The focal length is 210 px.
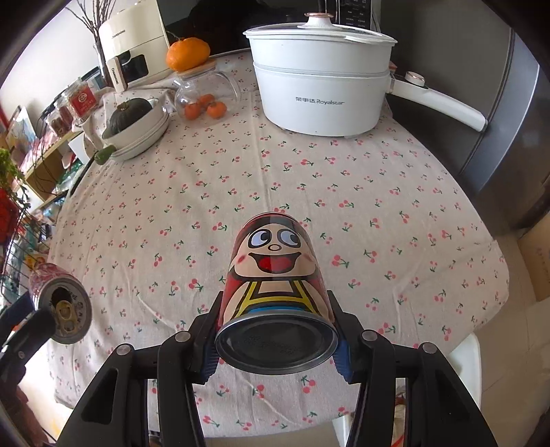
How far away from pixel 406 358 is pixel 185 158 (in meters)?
0.38

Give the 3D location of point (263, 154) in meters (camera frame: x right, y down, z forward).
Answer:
(-0.020, -0.131, 0.298)

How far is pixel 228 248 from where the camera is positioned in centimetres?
23.0

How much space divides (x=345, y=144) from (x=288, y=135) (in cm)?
9.3

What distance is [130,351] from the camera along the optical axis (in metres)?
0.06

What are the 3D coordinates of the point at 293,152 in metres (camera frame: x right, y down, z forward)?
(0.025, -0.132, 0.293)

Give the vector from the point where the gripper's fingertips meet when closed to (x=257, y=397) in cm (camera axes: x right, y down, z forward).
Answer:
(-1.8, 10.4, 2.4)

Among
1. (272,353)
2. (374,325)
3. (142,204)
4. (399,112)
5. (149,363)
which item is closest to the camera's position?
(149,363)

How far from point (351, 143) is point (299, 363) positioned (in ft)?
1.03

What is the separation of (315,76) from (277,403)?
35.6 centimetres

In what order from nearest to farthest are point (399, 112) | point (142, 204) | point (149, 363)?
point (149, 363) < point (142, 204) < point (399, 112)

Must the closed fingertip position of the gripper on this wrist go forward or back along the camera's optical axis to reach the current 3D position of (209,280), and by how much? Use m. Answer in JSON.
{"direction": "forward", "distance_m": 0.084}

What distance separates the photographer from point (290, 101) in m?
0.25

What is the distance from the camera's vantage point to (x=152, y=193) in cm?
28.8

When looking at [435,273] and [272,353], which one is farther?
[435,273]

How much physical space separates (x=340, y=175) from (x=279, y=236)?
0.20 meters

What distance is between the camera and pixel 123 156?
0.33 m

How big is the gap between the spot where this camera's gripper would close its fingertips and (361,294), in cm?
10.3

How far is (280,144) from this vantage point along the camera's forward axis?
1.003 ft

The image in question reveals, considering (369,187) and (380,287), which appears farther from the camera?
(369,187)

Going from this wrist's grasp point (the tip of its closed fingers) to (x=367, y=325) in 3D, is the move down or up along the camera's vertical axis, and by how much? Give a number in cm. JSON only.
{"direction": "down", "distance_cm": 4.2}

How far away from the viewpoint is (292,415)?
0.466ft

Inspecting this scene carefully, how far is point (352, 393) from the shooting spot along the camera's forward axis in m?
0.14

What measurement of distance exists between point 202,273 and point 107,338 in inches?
6.36

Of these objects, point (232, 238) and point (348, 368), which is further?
point (232, 238)

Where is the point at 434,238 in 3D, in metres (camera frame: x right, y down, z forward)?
(0.192, -0.004, 0.205)

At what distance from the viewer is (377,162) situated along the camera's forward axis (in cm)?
27.1
